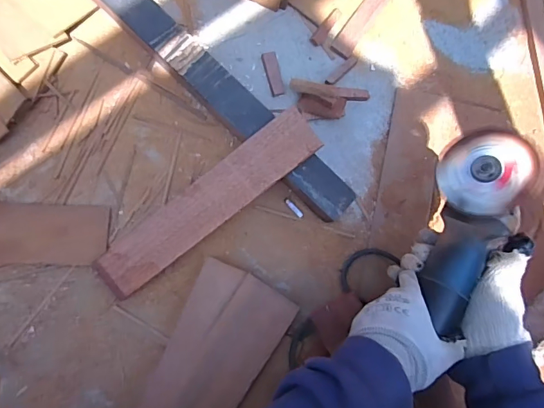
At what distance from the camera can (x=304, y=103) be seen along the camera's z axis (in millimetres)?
603

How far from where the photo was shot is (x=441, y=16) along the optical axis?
64.4 centimetres

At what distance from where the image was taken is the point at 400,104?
0.626m

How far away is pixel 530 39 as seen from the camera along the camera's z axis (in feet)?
2.089

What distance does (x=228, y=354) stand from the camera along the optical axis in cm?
55.1

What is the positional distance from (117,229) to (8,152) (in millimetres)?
182

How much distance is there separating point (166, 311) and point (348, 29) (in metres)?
0.483

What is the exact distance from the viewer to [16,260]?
0.577m

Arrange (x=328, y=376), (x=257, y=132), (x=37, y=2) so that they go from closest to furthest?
(x=328, y=376)
(x=257, y=132)
(x=37, y=2)

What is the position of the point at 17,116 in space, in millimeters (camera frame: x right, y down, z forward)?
(-344, -120, 585)

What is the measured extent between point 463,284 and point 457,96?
0.329 meters

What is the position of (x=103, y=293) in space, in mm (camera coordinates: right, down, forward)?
(-222, 118, 584)

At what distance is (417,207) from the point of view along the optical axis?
0.609 metres

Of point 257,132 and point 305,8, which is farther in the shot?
point 305,8

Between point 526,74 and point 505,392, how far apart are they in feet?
1.568

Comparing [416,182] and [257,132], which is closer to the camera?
[257,132]

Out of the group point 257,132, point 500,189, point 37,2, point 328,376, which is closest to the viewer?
point 328,376

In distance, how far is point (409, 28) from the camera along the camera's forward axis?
2.086 ft

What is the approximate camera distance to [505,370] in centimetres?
40.6

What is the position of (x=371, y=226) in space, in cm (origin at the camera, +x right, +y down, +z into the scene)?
(14.3, 3.1, 60.6)

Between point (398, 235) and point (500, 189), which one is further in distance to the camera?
point (398, 235)

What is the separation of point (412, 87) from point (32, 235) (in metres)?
0.574

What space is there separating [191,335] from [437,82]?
50.4 centimetres
